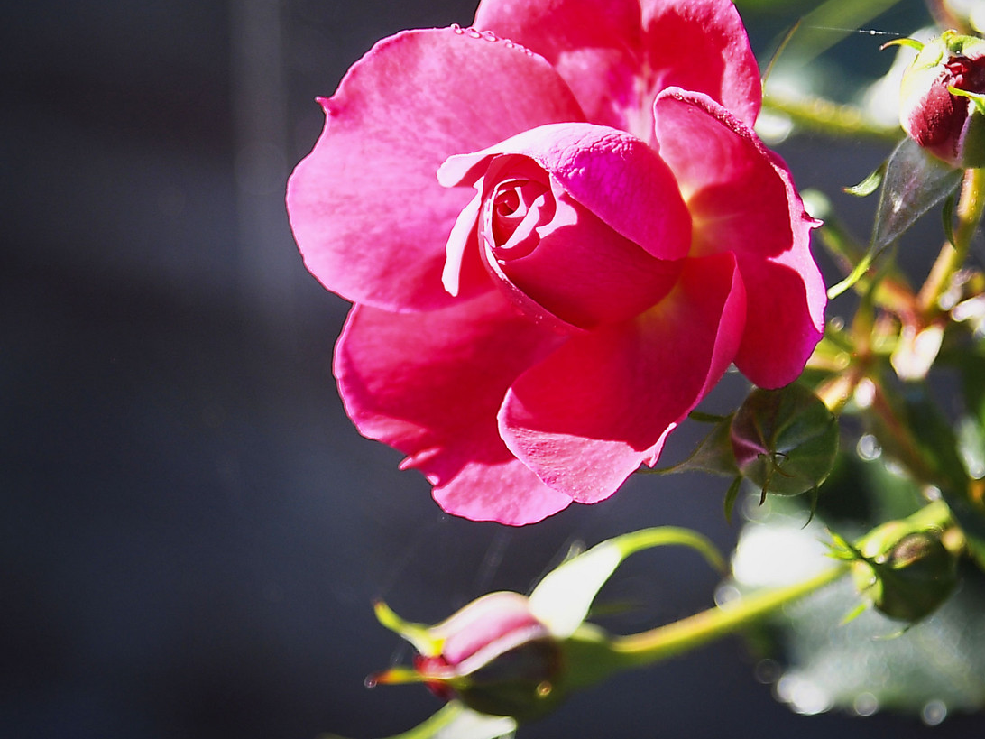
<question>What's the distance to the rose bloom from the camera position? I need it in mm. Digits only.</question>
<answer>145</answer>
<question>is the outer rose petal at pixel 748,230 nearer to camera compared to the flower stem at pixel 714,621
Answer yes or no.</question>
<answer>Yes.</answer>
<question>Work out how far the green sepal at pixel 428,734 is from the camera's viewpoint. I need it in mm. Digits only.</question>
<answer>187</answer>
<question>Compute the depth of pixel 914,386 in camera coordinates. I need it in mm. Digits only.</question>
<answer>180</answer>
<question>What distance is pixel 978,82 from the camera at? I need it in mm. Digits only.</question>
<answer>142</answer>
